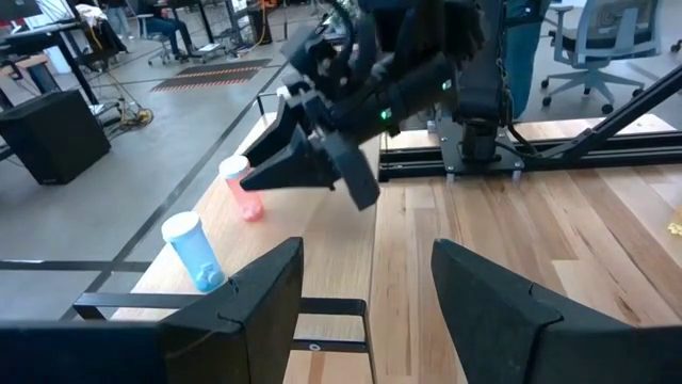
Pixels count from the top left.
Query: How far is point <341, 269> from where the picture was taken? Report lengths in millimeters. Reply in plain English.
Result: In camera coordinates, point <341, 269> has a depth of 267 millimeters.
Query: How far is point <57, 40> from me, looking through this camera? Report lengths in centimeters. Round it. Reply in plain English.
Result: Relative to the camera, point <57, 40> sits at a depth of 332 centimeters.
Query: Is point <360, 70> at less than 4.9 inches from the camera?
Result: no
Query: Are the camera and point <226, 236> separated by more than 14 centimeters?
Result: yes
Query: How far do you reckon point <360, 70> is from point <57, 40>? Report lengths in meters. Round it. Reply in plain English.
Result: The 3D distance between point <360, 70> and point <57, 40> comes to 4.38 meters.
